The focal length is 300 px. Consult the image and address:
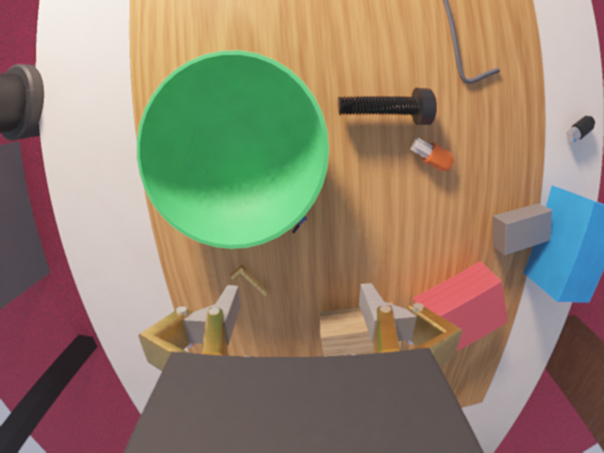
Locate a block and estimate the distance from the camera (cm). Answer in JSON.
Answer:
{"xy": [344, 332], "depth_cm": 25.6}

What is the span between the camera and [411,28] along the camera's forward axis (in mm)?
205

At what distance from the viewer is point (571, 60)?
19.6 centimetres

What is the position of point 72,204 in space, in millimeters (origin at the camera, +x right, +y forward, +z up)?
(-253, 265, 24)

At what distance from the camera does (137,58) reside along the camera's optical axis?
0.217 metres

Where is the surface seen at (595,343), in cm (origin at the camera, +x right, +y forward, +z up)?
(168.4, 105.1, -67.0)

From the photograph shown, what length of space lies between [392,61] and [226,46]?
13.8cm

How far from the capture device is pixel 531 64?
0.204 m

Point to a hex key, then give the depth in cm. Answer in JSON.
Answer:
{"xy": [249, 277], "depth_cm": 27.7}

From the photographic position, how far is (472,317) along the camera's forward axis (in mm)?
243

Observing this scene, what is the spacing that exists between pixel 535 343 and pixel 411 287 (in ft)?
0.798

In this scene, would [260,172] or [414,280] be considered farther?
[414,280]

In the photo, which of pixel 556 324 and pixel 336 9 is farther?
pixel 556 324

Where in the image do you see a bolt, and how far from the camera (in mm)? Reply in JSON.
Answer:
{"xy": [298, 225], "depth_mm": 261}

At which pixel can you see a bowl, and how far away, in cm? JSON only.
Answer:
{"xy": [232, 149], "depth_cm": 24.1}

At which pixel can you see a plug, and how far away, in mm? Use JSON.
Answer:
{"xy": [433, 154], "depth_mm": 227}

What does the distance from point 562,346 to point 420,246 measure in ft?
6.428

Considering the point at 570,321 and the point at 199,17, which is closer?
the point at 199,17

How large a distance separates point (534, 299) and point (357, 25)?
361 mm

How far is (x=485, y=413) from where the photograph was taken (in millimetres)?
360

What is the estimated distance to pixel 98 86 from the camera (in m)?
0.225

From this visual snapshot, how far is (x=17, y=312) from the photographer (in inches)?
58.28
